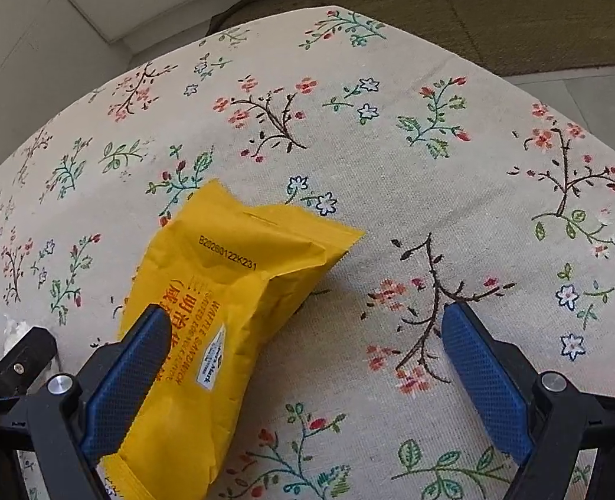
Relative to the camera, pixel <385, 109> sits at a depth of 0.150 meters.
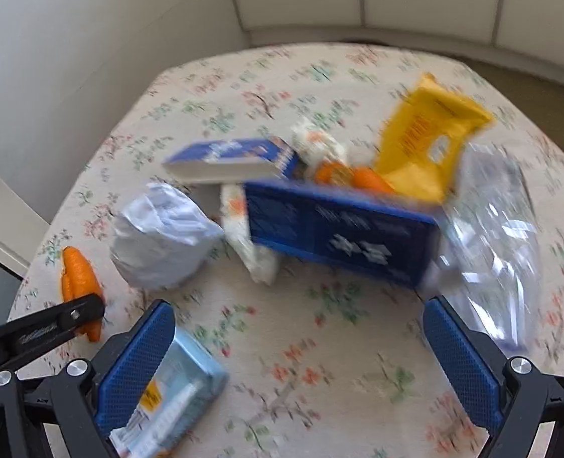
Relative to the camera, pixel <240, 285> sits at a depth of 0.223 meters.
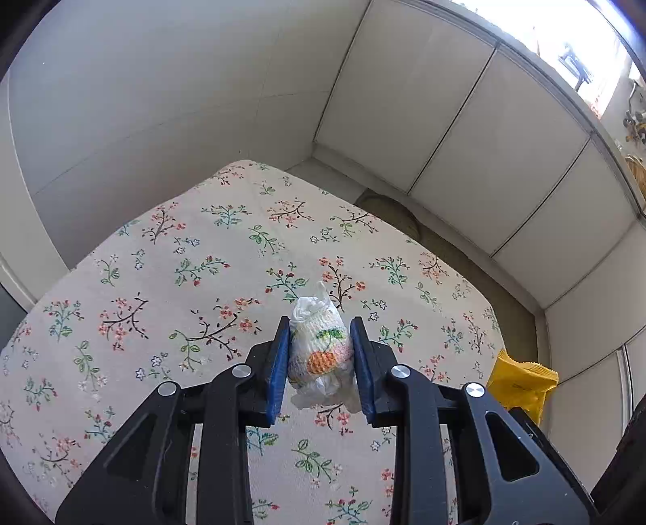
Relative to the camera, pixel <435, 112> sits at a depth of 0.594 meters.
